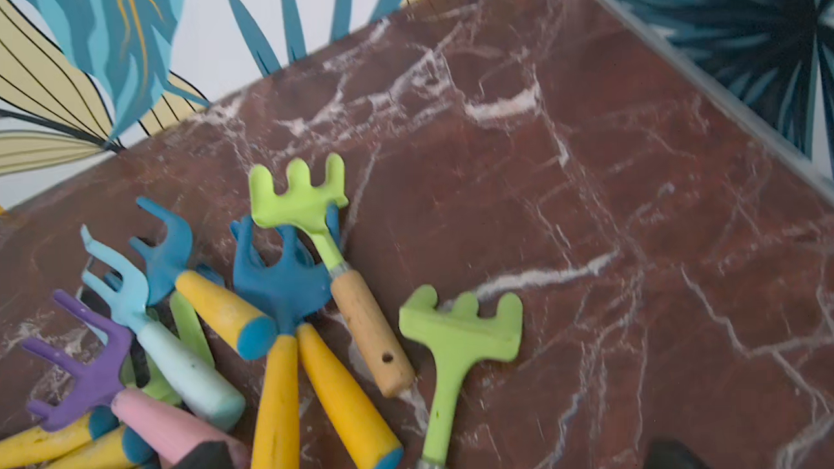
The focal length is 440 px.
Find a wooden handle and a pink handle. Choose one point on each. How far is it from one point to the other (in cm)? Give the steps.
Wooden handle: at (388, 364), depth ≈ 26.5 cm
Pink handle: at (172, 431), depth ≈ 25.6 cm
Difference in the image plane ≈ 13.0 cm
Depth difference = 26.5 − 25.6 = 0.9 cm
Distance = √(difference in the image plane² + depth difference²) = √(13.0² + 0.9²) = 13.0 cm
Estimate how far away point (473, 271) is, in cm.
30.4
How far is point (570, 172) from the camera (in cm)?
32.4
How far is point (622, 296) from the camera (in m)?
0.271
